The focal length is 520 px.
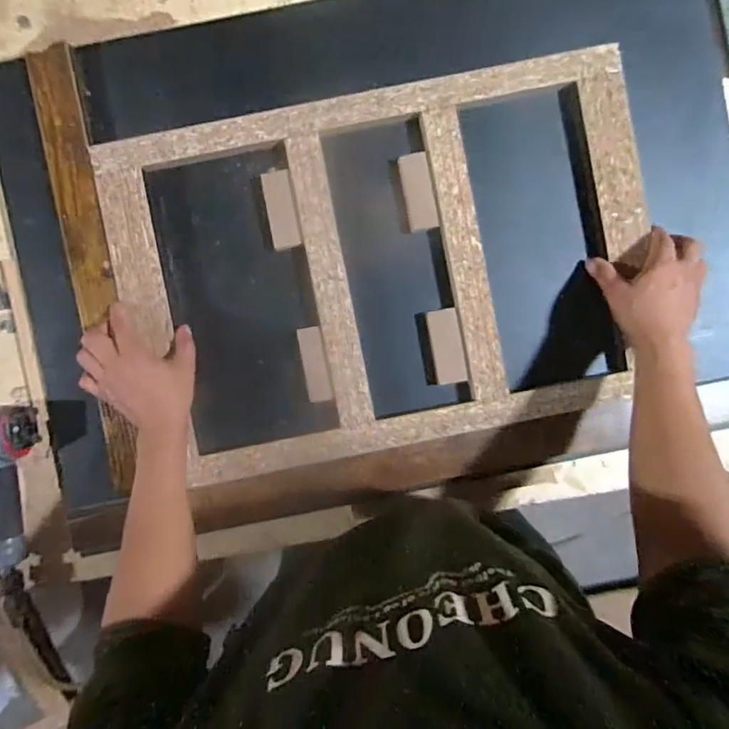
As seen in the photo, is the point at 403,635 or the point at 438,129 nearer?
the point at 403,635

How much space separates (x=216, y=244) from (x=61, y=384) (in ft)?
0.748

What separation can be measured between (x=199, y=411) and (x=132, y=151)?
283 millimetres

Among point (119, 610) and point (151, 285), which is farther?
point (151, 285)

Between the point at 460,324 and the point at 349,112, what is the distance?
0.833ft

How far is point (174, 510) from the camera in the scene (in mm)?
478

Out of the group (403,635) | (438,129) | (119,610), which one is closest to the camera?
(403,635)

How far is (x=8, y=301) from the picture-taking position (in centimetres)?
58.6

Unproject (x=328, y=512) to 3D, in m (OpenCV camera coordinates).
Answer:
(-0.041, 0.168, 0.593)

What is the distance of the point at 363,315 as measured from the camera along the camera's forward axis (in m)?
0.595

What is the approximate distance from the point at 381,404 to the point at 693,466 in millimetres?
305

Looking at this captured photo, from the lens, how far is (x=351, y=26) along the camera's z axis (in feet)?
1.991

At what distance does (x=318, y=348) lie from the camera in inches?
22.10

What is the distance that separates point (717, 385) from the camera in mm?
597

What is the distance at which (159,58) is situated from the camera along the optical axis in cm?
57.5

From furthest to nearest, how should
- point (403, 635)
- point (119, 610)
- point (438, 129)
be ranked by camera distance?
point (438, 129) > point (119, 610) > point (403, 635)

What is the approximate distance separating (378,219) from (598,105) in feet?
0.856

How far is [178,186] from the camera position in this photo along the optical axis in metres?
0.564

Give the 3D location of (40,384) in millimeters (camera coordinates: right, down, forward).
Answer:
(-359, 22, 581)

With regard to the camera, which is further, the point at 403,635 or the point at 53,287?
the point at 53,287

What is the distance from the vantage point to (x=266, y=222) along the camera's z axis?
22.41 inches

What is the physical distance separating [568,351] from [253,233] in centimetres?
37.9

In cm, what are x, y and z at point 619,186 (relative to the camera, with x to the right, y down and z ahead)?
(27.2, -19.0, 55.8)
